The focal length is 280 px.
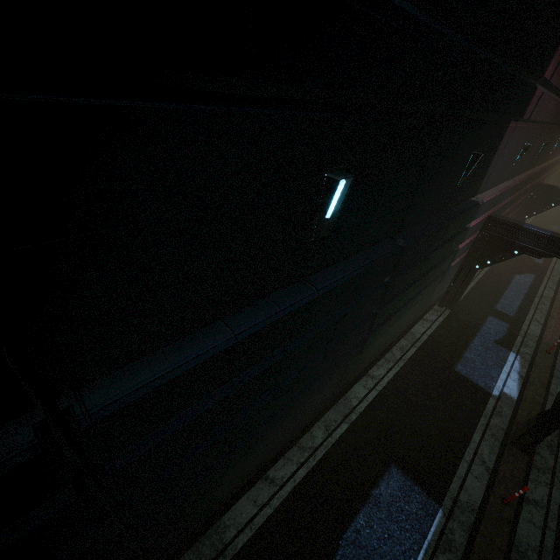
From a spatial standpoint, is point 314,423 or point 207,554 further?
point 314,423

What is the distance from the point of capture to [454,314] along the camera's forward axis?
13969 millimetres

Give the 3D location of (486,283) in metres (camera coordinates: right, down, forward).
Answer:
(12.52, 0.19, 16.94)

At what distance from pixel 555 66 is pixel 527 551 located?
1209 centimetres

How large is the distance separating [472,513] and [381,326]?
512 cm

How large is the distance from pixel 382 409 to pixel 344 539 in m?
3.78

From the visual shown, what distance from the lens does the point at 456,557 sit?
643cm

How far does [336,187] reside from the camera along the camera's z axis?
320cm

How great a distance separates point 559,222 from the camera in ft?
95.2

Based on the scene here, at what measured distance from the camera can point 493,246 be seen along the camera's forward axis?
38.9 ft

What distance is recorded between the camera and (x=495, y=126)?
6969mm

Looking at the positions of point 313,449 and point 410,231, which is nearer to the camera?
point 410,231

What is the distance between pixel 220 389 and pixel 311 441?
576 cm

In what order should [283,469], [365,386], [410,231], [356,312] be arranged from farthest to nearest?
[365,386] → [283,469] → [410,231] → [356,312]

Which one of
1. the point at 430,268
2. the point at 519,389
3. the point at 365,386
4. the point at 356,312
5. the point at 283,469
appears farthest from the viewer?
the point at 519,389

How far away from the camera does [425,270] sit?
27.9ft

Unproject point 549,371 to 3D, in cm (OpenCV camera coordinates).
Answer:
(1109, 376, 1151)

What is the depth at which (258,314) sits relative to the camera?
3566 millimetres

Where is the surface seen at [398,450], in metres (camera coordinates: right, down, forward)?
(3.48, 5.00, 8.23)

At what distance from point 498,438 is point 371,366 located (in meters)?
4.26

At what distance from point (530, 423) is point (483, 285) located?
1024 cm

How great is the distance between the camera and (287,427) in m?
7.20

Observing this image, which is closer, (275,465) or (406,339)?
(275,465)
